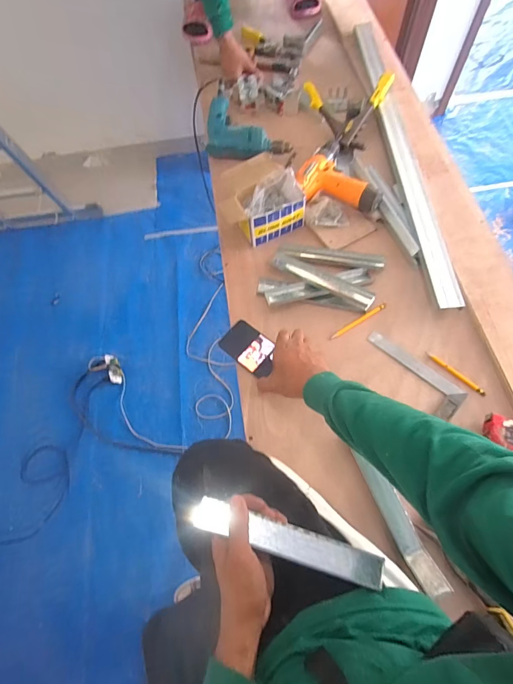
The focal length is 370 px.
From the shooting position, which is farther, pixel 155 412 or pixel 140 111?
pixel 140 111

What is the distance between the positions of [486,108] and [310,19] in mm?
1302

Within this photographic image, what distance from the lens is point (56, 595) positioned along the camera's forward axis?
110.8 cm

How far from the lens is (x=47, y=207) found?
5.788 ft

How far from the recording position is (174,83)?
1.734 m

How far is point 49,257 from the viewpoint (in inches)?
64.07

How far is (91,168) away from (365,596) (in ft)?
6.774

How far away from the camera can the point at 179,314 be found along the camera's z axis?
4.983ft

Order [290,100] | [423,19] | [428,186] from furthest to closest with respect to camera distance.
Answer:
[423,19] > [290,100] > [428,186]

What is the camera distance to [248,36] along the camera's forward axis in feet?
3.730

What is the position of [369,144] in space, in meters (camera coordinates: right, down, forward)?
(0.285, -0.497, 0.936)

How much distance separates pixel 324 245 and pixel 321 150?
0.243 m

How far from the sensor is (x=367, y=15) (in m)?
1.179

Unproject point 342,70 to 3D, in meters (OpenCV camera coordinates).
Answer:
(0.246, -0.771, 1.062)

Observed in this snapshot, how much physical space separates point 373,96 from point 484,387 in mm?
761

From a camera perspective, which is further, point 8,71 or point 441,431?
point 8,71

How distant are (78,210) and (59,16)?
30.57 inches

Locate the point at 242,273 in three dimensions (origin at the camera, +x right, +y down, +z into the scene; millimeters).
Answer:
(-29, -147, 796)

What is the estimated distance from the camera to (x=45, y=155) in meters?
1.758

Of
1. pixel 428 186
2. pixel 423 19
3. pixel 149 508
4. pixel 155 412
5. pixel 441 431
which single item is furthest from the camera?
pixel 423 19

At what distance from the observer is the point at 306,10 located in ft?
3.912

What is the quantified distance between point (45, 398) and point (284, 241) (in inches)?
43.70
